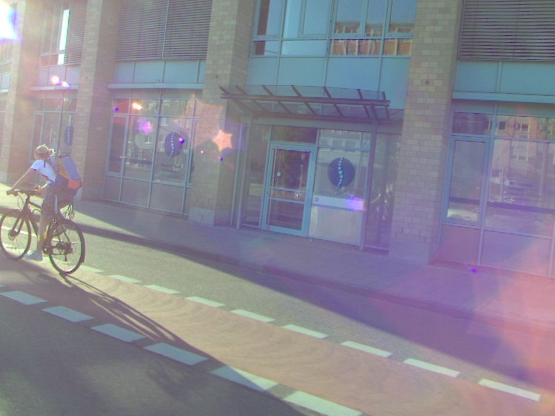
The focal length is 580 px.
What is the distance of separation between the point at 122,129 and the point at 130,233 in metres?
7.00

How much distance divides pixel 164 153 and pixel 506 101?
958cm

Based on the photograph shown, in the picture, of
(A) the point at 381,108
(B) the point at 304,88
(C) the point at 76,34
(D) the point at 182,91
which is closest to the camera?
(A) the point at 381,108

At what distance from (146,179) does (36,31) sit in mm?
8844

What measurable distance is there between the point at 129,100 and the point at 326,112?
23.1 feet

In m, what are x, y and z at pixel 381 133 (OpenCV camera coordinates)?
(2.42, -1.68, 13.42)

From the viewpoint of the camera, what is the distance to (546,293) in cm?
1049

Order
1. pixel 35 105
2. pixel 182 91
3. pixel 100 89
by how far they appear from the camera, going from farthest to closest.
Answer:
pixel 35 105 → pixel 100 89 → pixel 182 91

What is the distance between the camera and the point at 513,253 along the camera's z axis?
12.4 metres

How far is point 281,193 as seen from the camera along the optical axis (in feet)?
59.7

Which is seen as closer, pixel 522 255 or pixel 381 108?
pixel 522 255

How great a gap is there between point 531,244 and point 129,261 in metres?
8.27

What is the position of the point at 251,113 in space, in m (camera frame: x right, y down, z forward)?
(-0.69, -2.31, 14.52)

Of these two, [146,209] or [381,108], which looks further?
[146,209]

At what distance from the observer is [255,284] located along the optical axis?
8.91 metres

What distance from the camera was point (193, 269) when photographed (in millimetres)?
9492

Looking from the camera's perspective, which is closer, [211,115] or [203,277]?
[203,277]

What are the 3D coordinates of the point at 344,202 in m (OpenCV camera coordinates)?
(1.60, -0.15, 14.01)

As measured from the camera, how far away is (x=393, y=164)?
1348 cm

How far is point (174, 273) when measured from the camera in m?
8.82

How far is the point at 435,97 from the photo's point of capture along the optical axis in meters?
12.3

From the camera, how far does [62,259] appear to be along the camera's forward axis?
25.3 ft

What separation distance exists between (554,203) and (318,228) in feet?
17.1
